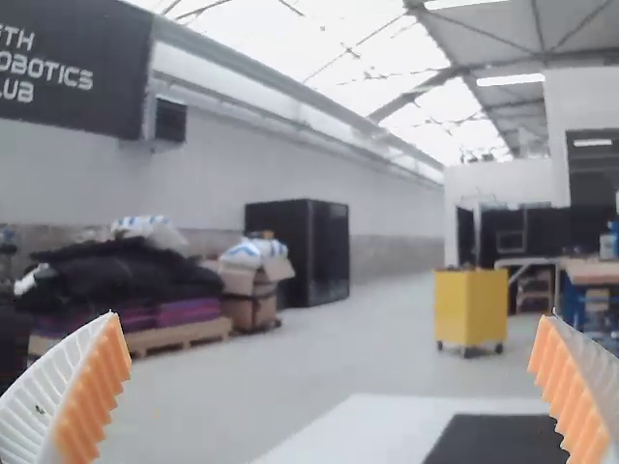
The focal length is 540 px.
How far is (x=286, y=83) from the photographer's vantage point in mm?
3753

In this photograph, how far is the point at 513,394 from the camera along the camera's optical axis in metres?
1.037

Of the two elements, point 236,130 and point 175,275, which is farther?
point 236,130

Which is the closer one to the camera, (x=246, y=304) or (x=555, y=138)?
(x=246, y=304)

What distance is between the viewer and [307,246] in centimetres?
321.7

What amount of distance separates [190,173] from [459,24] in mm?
2541

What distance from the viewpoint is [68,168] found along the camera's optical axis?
2.118 metres

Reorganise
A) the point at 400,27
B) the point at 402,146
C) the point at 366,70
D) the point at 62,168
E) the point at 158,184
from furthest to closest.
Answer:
1. the point at 402,146
2. the point at 366,70
3. the point at 400,27
4. the point at 158,184
5. the point at 62,168

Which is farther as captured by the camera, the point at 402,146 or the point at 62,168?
the point at 402,146

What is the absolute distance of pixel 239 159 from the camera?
130.49 inches

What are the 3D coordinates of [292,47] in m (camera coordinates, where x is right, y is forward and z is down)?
(-0.329, 4.037, -1.557)

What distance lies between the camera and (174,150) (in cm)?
279.0

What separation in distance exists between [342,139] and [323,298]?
176.8cm

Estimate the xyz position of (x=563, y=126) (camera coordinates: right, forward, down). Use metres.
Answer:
(1.593, 3.310, -0.801)

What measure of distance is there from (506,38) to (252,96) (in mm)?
2258

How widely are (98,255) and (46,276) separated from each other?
0.851 ft

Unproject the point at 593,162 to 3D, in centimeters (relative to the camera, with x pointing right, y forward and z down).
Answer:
(175.0, 316.9, -53.1)

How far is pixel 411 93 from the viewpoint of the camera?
500.5 centimetres

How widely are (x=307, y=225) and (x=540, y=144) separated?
11.484 ft

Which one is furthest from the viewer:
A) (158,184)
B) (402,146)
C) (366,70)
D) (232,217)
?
(402,146)

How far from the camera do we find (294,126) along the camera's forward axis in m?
3.964

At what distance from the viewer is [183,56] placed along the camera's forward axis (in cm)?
294.5

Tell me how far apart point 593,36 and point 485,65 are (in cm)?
115.3
